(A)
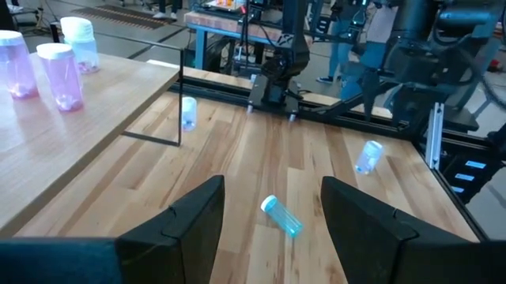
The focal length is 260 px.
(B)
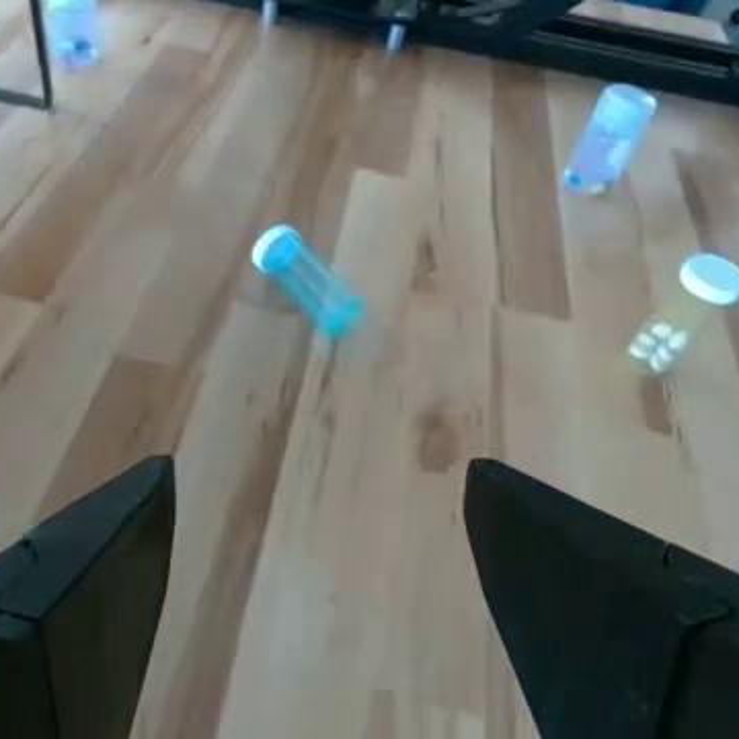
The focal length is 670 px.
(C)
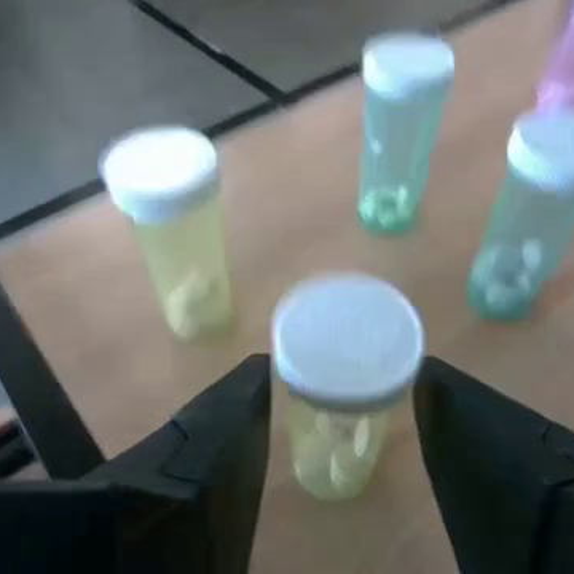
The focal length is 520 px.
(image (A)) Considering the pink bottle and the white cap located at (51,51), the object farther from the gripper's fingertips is the pink bottle.
